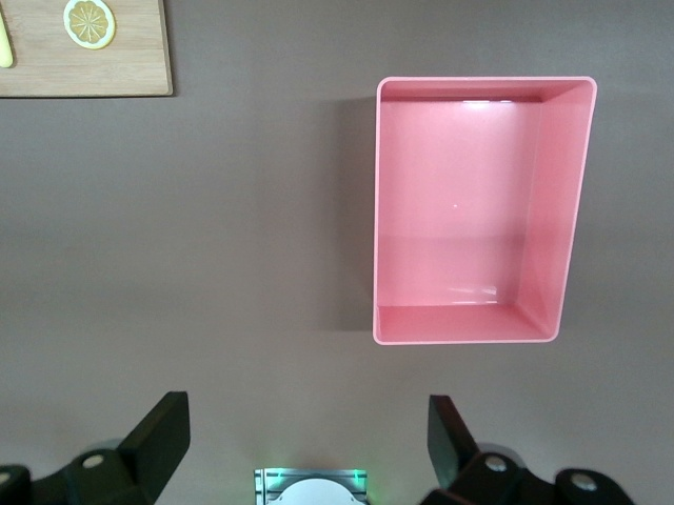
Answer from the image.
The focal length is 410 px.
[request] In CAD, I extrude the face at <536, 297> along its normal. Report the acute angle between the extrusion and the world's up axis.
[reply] Roughly 87 deg.
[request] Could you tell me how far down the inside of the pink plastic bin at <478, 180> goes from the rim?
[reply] Roughly 9.5 centimeters.
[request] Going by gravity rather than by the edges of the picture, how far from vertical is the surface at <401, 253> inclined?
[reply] Roughly 90 deg.
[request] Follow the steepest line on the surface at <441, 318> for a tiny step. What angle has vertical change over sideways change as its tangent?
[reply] Roughly 88 deg.
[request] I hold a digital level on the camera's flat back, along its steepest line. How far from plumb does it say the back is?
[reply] Roughly 74 deg.
